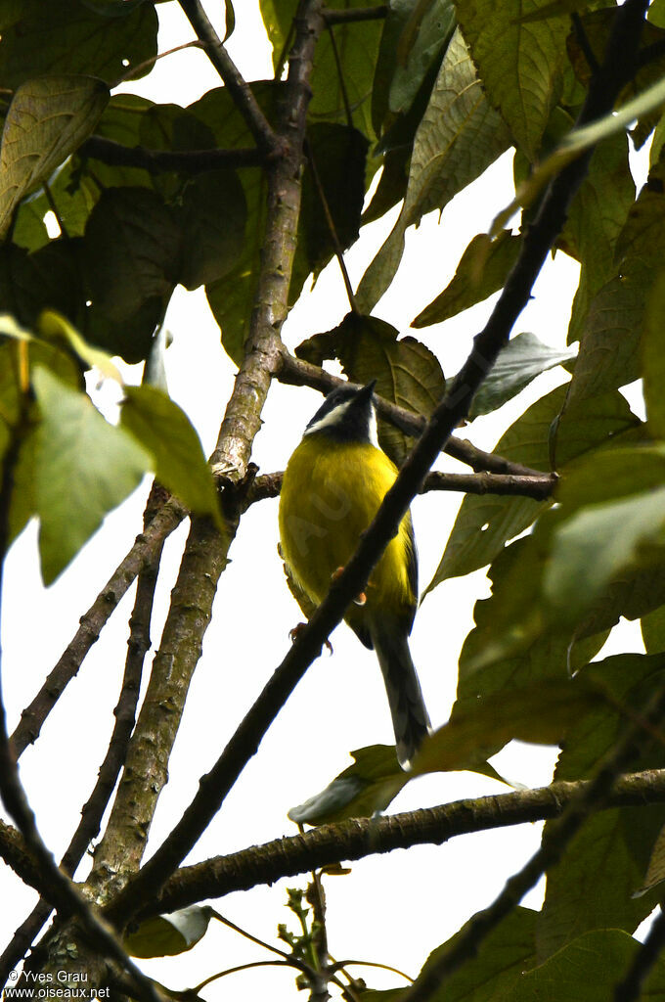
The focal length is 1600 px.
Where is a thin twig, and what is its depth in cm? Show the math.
Position in the image: (398, 417)
Endpoints: (282, 363), (538, 475)
Span in the image = sqrt((538 - 282)^2 + (475 - 363)^2) = 279 px
True span ≈ 8.5 cm
Distance = focal length * true span / span in the image = 1600 * 8.5 / 279 = 48.7 cm
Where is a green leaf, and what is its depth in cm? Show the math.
Position in the image: (441, 159)
Endpoints: (369, 310), (470, 58)
Span in the image = sqrt((470 - 369)^2 + (310 - 58)^2) = 271 px
True span ≈ 7.7 cm
Distance = focal length * true span / span in the image = 1600 * 7.7 / 271 = 45.5 cm
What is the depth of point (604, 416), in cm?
47.7
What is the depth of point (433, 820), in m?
0.388
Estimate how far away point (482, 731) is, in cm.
26.9
